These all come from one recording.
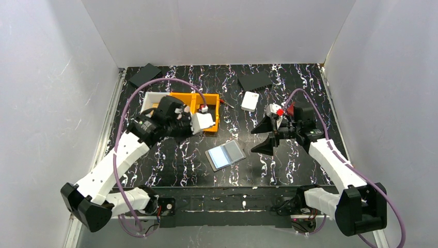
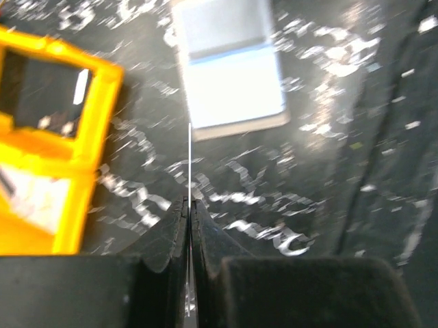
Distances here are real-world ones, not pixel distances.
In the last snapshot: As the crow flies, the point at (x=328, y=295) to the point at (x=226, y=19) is 32.6 cm.
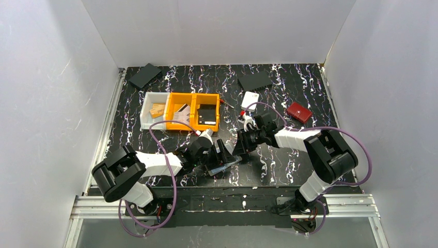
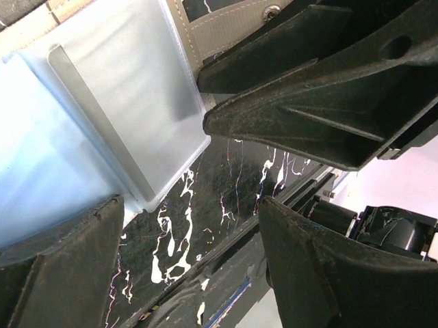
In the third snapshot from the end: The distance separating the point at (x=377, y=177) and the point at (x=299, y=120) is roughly 10.3 cm.
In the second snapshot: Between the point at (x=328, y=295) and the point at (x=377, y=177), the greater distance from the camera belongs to the point at (x=377, y=177).
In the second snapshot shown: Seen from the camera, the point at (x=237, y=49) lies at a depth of 31.6 cm.
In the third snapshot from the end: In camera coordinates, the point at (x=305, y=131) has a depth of 32.9 cm.
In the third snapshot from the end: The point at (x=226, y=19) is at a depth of 31.2 cm.
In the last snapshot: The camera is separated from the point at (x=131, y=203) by 15.1 cm.
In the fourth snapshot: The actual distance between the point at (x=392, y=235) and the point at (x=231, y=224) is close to 21.0 cm.
